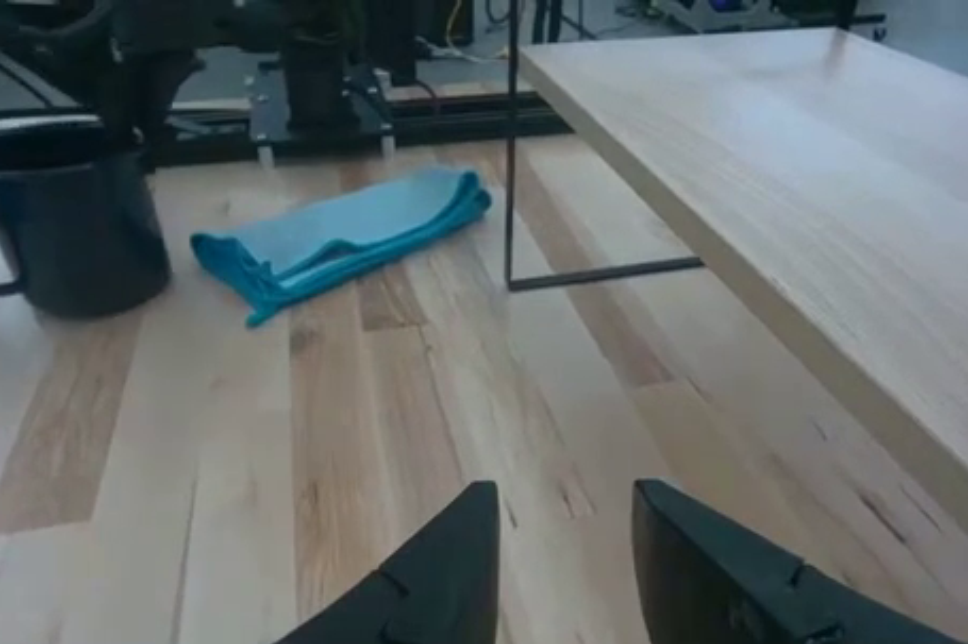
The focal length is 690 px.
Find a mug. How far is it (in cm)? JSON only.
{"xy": [49, 213], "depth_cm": 37.7}
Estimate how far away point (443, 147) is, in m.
0.638
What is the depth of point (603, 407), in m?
0.362
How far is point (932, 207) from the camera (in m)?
0.213
